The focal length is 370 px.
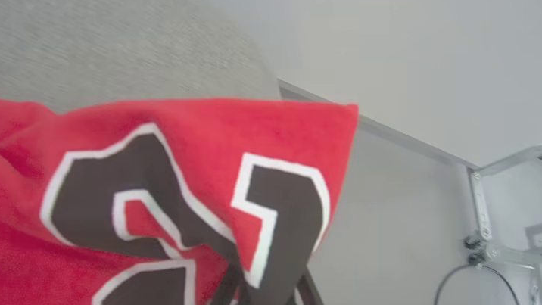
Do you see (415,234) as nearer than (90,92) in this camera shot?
No

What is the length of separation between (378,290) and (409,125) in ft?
1.24

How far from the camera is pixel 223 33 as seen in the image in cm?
37.0

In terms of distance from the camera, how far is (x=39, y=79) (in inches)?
9.30

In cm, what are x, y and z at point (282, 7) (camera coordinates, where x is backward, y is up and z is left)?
(-65.0, 23.8, -1.9)

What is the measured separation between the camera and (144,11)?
31.7 centimetres

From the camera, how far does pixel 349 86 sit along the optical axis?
0.78 metres

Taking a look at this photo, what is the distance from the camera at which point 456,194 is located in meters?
0.90

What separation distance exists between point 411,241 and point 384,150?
8.32 inches

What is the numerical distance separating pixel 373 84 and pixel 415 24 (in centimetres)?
14.4

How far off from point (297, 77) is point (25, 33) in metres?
0.57

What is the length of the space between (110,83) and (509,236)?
960mm

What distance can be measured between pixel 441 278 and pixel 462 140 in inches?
12.50

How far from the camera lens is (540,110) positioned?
76.6 centimetres

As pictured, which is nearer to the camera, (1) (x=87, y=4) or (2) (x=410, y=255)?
(1) (x=87, y=4)

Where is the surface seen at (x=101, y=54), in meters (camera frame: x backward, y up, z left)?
(-0.272, 0.070, 0.121)

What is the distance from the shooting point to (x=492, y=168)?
0.92m

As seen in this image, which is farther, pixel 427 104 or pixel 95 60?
pixel 427 104

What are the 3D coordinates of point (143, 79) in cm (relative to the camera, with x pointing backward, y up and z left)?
(-28.3, 5.3, 9.5)

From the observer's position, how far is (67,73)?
0.25 m

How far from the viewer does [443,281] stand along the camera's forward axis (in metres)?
0.75
